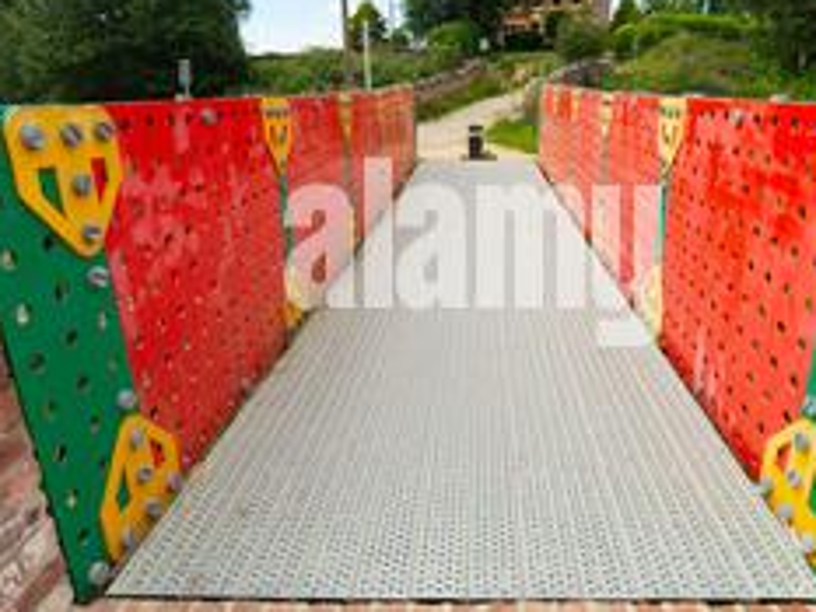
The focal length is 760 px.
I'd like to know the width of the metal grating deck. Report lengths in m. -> around 1.70 metres
